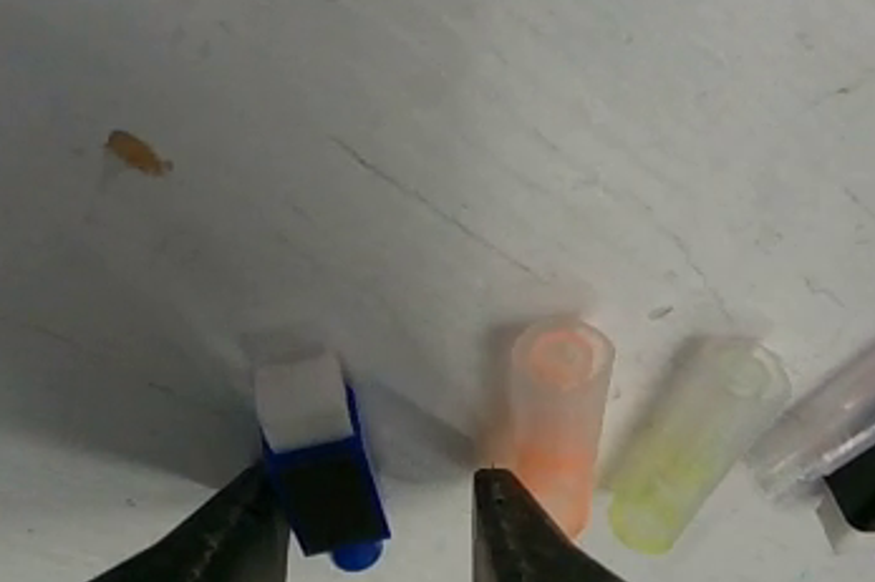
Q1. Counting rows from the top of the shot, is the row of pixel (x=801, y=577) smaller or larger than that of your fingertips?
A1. The row number is larger for pixel (x=801, y=577).

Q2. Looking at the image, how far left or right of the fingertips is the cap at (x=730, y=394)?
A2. My estimate is 5.3 centimetres right.

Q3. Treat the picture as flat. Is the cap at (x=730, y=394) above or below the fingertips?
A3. The cap at (x=730, y=394) appears above the fingertips in the picture.

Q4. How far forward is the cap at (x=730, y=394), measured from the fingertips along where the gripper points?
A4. About 1.2 centimetres.

